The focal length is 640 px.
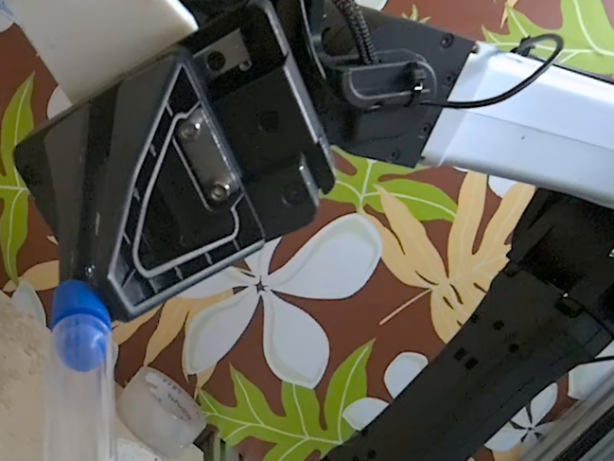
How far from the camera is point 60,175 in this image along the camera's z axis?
18.9 cm

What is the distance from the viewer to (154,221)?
0.188 m

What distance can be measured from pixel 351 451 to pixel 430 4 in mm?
465

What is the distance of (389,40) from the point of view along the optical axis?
1.050 feet

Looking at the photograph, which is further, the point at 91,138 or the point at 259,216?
the point at 259,216

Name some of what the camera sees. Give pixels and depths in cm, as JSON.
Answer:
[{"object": "blue stopper", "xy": [78, 339], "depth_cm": 13.7}]

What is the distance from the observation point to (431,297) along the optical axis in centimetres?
82.3

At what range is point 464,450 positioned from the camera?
0.503 m

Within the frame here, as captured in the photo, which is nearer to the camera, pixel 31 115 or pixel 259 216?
pixel 259 216

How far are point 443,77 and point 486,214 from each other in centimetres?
49.7

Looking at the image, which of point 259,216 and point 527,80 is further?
point 527,80

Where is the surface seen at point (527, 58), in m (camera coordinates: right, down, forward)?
(0.096, -0.075, 0.378)

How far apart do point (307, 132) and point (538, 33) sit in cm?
62.8

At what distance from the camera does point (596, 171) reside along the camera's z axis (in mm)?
426

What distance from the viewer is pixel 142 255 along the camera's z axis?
0.172m

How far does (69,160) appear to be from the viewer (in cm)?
19.1

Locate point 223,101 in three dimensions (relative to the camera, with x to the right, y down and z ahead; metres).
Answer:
(-0.029, -0.040, 0.221)

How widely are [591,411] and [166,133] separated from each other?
781 millimetres
